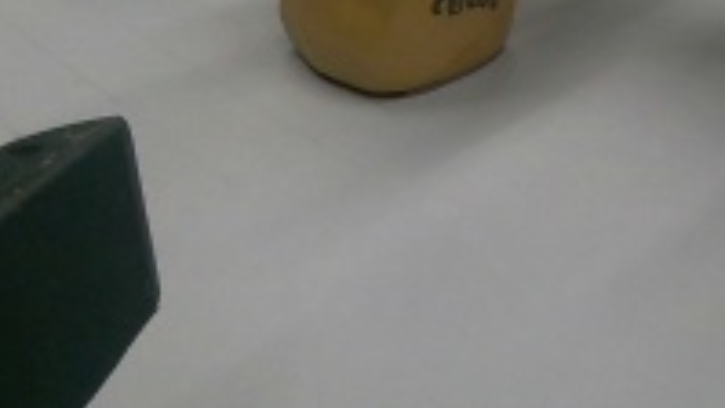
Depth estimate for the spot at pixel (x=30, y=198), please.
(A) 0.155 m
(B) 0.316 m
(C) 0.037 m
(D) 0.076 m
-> D
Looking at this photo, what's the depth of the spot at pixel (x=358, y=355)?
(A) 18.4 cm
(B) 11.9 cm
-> A
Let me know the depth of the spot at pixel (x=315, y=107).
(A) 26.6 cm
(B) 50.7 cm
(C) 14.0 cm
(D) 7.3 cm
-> A
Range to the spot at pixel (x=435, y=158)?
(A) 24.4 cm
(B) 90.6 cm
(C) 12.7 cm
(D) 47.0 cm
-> A
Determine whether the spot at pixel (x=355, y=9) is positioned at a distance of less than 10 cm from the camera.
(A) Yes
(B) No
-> B
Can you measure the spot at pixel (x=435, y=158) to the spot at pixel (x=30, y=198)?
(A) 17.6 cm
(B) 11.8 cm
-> A
